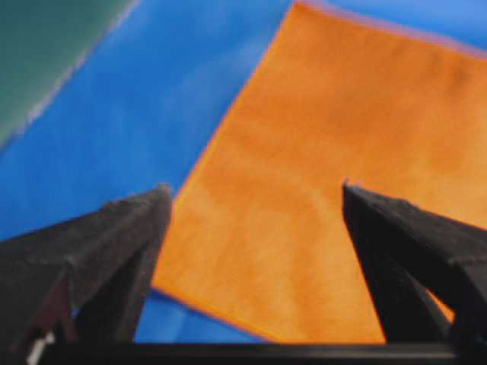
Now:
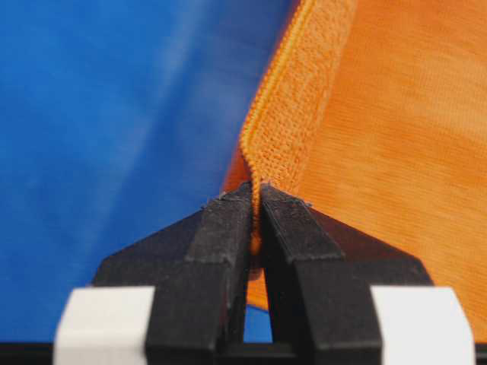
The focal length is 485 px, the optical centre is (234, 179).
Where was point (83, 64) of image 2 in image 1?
[173, 175]
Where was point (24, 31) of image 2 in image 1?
[129, 148]
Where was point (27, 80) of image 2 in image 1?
[130, 185]
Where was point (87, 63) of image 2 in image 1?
[176, 174]
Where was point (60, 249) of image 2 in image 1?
[150, 316]
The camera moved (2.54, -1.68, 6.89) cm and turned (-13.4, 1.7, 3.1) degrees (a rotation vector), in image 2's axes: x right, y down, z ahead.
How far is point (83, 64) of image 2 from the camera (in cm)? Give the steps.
Match in image 1: (173, 175)
Lens distortion: small
Without the rotation = (173, 175) rotated by (13.4, -1.7, -3.1) degrees = (153, 63)
Shift in x = 153 - 83 = 70 px
Pixels from centre = 153 - 234 = -81 px
Depth = (focal length * move right - pixels from centre * move ahead) / shift = (485 * 2.54 - (-81) * 6.89) / 70 = (1231.9 - (-558.09)) / 70 = 1789.99 / 70 = 25.6 cm
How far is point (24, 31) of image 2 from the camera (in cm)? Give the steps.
Match in image 1: (129, 148)
Lens distortion: small
Without the rotation = (129, 148) rotated by (13.4, -1.7, -3.1) degrees = (104, 36)
Shift in x = 104 - 24 = 80 px
Pixels from centre = 104 - 234 = -130 px
Depth = (focal length * move right - pixels from centre * move ahead) / shift = (485 * 2.54 - (-130) * 6.89) / 80 = (1231.9 - (-895.7)) / 80 = 2127.6 / 80 = 26.6 cm
